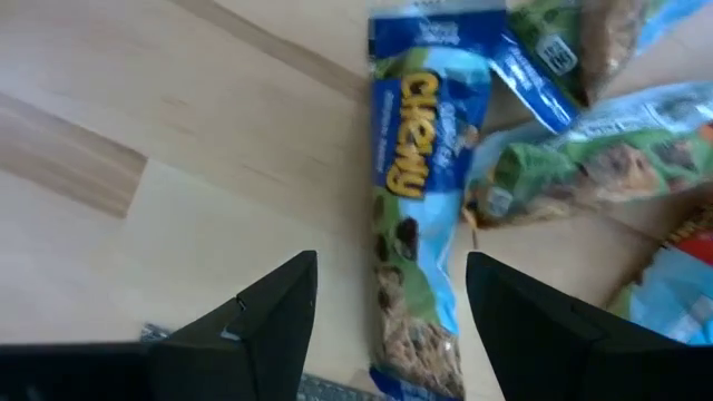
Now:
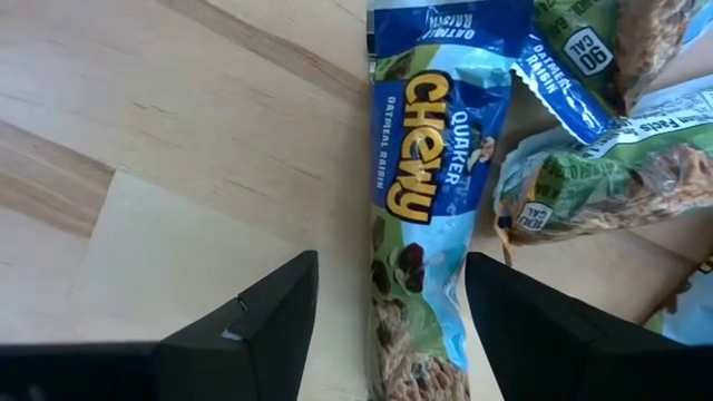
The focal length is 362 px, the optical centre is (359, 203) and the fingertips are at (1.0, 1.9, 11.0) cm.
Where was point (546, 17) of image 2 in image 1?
[522, 24]
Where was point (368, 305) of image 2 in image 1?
[369, 273]
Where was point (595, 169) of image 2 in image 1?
[547, 161]
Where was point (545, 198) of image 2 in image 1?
[506, 185]
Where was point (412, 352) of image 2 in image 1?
[409, 317]
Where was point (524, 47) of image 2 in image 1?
[501, 50]
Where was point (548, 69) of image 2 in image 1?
[524, 69]
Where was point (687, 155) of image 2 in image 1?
[627, 154]
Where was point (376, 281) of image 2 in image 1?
[377, 251]
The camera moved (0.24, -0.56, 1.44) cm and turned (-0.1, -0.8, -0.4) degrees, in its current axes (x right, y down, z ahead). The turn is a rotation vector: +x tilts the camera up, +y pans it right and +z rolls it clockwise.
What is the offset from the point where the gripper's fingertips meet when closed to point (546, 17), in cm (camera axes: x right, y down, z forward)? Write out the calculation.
In image 1: (522, 24)
Lens distortion: small
Corrected for the turn = (522, 24) rotated by (0.1, 0.8, 0.4) degrees = (530, 23)
Disparity in x = 530 − 546 = -16 px
Pixels from centre = 530 − 359 = 171 px
Depth = (focal length × move right − pixels from centre × move ahead) ÷ disparity = (362 × 0.24 − 171 × 1.44) ÷ (-16) = (86.88 − 246.24) ÷ (-16) = -159.36 ÷ (-16) = 10.0 cm
Right of the camera = (x − centre x) × depth ÷ focal length = (546 − 359) × 10.0 ÷ 362 = 5.2 cm
Down from the camera = (y − centre y) × depth ÷ focal length = (17 − 203) × 10.0 ÷ 362 = -5.1 cm
From the fingertips = (right, down, depth) − fingertips = (5.2, -5.1, 10.0) − (1.0, 1.9, 11.0) = (4.2, -7.0, -1.0) cm
Between the fingers? no
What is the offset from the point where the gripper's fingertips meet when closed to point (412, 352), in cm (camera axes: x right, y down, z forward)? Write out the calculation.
In image 1: (409, 317)
Lens distortion: small
Corrected for the turn = (409, 317) rotated by (0.1, 0.8, 0.4) degrees = (413, 317)
Disparity in y = 317 − 352 = -35 px
Pixels from centre = 317 − 203 = 114 px
Depth = (focal length × move down − pixels from centre × move ahead) ÷ disparity = (362 × (-0.56) − 114 × 1.44) ÷ (-35) = (-202.72 − 164.16) ÷ (-35) = -366.88 ÷ (-35) = 10.5 cm
Right of the camera = (x − centre x) × depth ÷ focal length = (412 − 359) × 10.5 ÷ 362 = 1.5 cm
Down from the camera = (y − centre y) × depth ÷ focal length = (352 − 203) × 10.5 ÷ 362 = 4.3 cm
From the fingertips = (right, down, depth) − fingertips = (1.5, 4.3, 10.5) − (1.0, 1.9, 11.0) = (0.5, 2.4, -0.5) cm
Between the fingers? no
